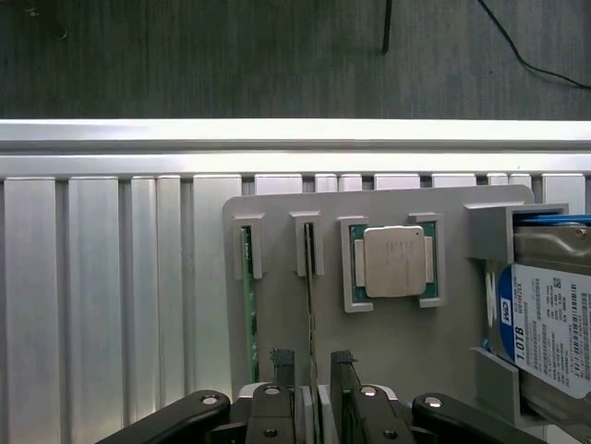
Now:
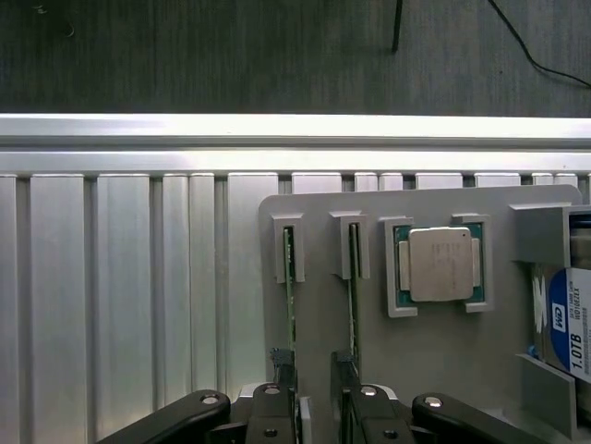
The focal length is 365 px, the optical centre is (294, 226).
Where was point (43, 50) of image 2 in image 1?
[36, 52]
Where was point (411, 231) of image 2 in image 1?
[366, 230]
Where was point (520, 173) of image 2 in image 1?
[475, 174]
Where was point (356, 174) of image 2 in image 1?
[317, 175]
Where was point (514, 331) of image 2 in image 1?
[469, 325]
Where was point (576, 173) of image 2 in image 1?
[530, 173]
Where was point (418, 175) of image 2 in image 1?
[377, 176]
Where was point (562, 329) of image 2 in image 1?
[509, 323]
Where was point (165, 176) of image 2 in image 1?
[133, 178]
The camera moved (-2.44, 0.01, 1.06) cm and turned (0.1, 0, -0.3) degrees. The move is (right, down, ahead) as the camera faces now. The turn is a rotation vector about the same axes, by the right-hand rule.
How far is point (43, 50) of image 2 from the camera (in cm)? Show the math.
In image 1: (36, 52)
Lens distortion: small
Without the rotation = (36, 52) rotated by (-0.1, 0, 0.3) degrees = (37, 51)
Disparity in x = 37 - 43 = -6 px, too small to triangulate
Depth ≈ 101.8 cm
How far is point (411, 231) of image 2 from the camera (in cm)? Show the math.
In image 1: (366, 230)
Lens distortion: small
Without the rotation = (366, 230) rotated by (-0.1, 0, 0.3) degrees = (366, 231)
Disparity in x = 366 - 411 = -45 px
Pixels from centre = 366 - 294 = 72 px
Depth = (focal length · move right - pixels from centre · move ahead) / disparity = (365 · (-2.44) - 72 · 1.06) / (-45) = (-890.6 - 76.32) / (-45) = -966.92 / (-45) = 21.5 cm
